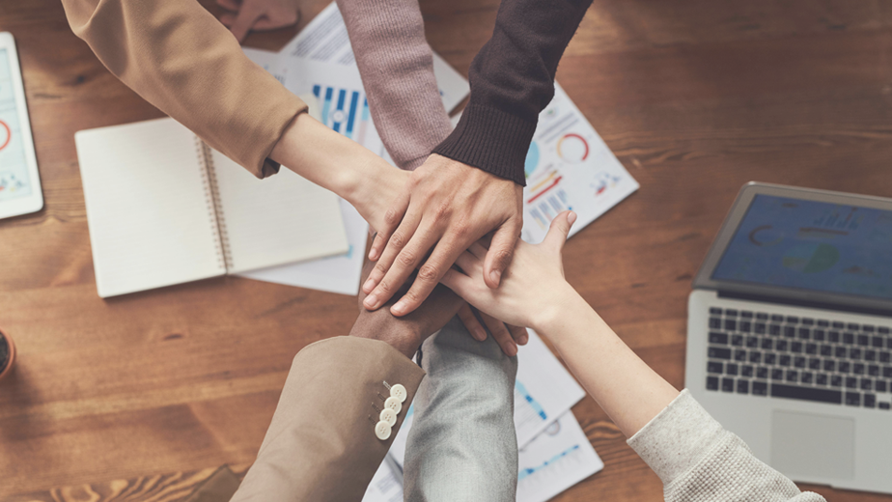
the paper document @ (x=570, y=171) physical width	19.0 cm
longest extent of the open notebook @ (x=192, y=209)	32.8 cm
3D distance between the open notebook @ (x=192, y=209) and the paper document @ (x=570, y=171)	48.0 cm
